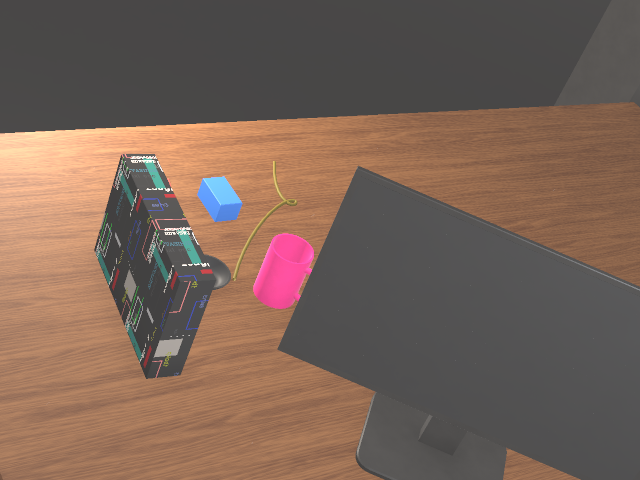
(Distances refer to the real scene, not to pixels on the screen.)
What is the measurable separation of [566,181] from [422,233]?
3.387 feet

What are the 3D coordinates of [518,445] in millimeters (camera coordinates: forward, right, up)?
(1689, 283, -293)

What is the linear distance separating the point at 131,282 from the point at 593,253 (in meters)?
1.001

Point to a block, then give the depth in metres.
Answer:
(219, 199), 1.975 metres

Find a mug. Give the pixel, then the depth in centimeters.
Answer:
(283,271), 182.8 centimeters

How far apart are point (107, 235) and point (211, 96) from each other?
196.3cm

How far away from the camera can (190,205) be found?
2.002 m

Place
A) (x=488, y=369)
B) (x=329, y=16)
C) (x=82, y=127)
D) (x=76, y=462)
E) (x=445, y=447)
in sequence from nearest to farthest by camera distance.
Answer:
1. (x=76, y=462)
2. (x=488, y=369)
3. (x=445, y=447)
4. (x=82, y=127)
5. (x=329, y=16)

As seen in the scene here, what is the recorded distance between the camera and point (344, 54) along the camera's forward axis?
4182mm

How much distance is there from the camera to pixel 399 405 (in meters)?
1.787

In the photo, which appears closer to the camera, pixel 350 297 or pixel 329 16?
pixel 350 297

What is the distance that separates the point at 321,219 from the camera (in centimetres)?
209.4

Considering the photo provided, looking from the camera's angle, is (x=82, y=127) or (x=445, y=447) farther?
(x=82, y=127)

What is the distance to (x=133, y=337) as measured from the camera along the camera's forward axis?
1.707 m

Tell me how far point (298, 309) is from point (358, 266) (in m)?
0.121

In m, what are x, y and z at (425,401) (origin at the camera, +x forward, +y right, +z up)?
(1.683, 0.150, -0.230)

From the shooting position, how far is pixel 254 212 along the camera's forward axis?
6.710 ft

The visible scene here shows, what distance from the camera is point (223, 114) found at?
11.952ft

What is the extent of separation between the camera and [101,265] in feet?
5.942
